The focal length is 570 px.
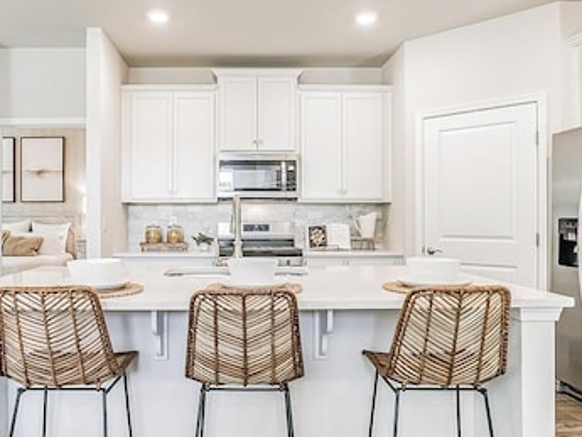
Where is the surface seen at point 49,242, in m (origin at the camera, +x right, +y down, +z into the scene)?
(-2.54, 0.25, 5.70)

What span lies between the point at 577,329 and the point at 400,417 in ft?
5.73

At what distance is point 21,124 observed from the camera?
4.62 metres

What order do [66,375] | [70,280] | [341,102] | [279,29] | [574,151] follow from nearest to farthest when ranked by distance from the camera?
[66,375]
[70,280]
[574,151]
[279,29]
[341,102]

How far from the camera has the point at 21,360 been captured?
178 cm

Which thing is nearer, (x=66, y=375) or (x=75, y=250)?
(x=66, y=375)

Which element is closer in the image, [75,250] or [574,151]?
[574,151]

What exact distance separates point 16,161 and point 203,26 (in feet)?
9.55

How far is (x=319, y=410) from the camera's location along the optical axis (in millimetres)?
2333

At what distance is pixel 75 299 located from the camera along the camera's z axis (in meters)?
1.73

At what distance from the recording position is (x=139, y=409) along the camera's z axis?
225 cm

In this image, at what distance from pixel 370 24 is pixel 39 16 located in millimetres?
2389

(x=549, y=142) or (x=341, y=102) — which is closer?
(x=549, y=142)

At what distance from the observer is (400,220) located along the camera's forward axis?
4.84 metres

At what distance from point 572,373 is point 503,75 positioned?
6.78ft

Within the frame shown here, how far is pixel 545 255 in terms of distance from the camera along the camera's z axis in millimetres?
3998

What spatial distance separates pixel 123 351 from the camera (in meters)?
2.23

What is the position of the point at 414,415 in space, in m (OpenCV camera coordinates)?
(0.50, 0.81, 2.38)

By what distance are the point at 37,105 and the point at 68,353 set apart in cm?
349

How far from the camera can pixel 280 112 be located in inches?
195

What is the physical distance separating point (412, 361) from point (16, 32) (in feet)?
12.8

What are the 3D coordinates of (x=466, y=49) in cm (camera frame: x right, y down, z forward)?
(130, -126, 441)

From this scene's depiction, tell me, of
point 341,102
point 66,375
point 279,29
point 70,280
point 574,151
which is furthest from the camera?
point 341,102
